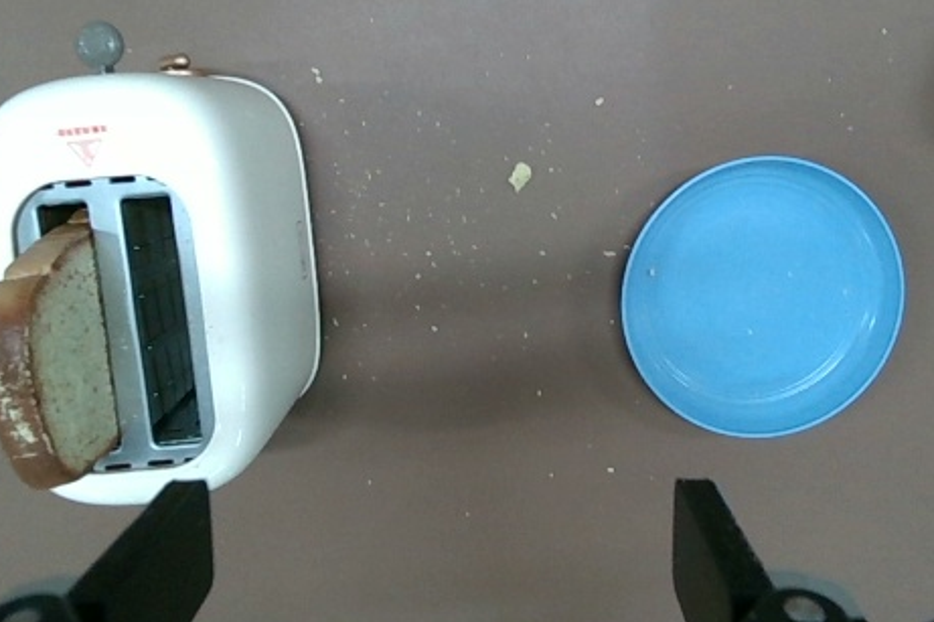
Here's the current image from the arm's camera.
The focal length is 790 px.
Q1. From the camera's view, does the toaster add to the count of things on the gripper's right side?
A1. No.

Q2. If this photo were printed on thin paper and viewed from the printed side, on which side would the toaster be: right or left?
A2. Left.

